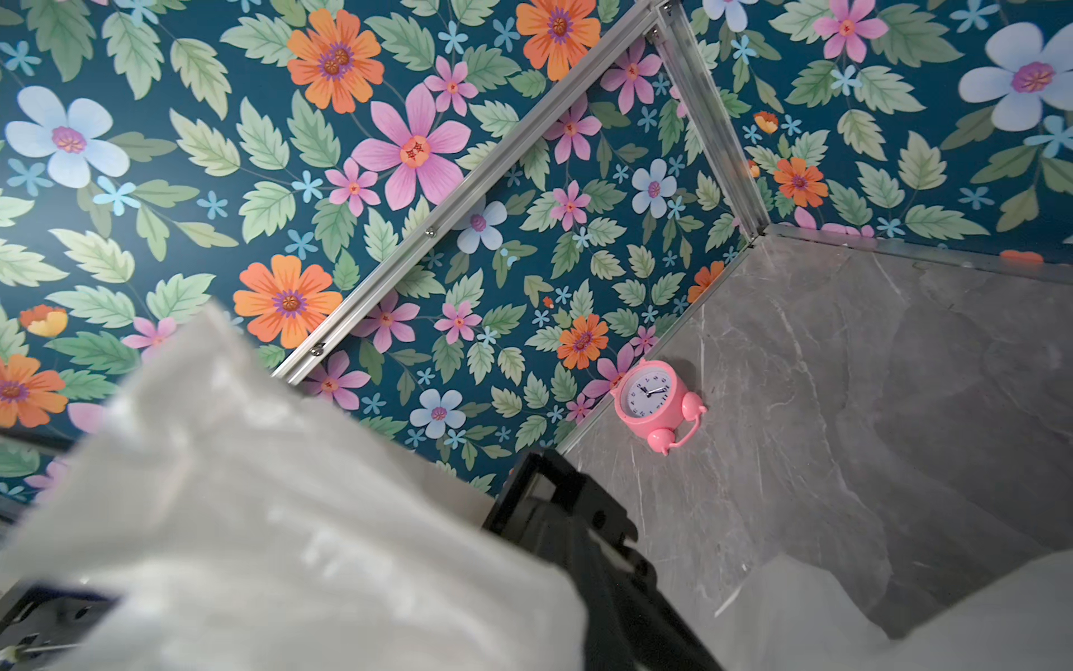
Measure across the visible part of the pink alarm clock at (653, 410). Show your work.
True span: about 9.5 cm
Endpoints: (633, 431), (682, 382)
Span in pixels = sqrt((682 - 633)^2 + (431 - 382)^2) = 69 px
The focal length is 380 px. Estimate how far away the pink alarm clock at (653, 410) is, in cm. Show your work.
Depth = focal length * true span / span in pixels = 380 * 9.5 / 69 = 52.3 cm
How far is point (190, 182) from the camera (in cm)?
43.4
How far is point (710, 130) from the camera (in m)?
0.610
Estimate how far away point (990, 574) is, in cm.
28.5
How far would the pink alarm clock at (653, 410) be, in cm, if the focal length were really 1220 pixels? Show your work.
Depth = focal length * true span / span in pixels = 1220 * 9.5 / 69 = 168.0 cm
